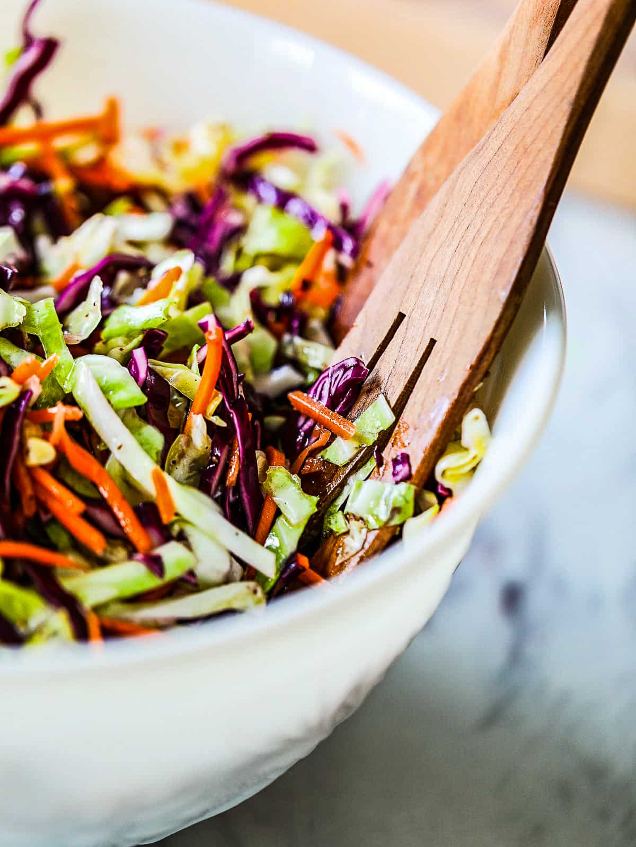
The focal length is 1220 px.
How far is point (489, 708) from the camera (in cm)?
44.2
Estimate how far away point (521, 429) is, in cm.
34.3
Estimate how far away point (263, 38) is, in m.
0.519
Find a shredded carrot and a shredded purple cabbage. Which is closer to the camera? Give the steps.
Shredded carrot: pixel (106, 491), depth ≈ 35.8 cm
Shredded purple cabbage: pixel (298, 212), depth ≈ 51.5 cm
Depths: 35.8 < 51.5
Answer: shredded carrot
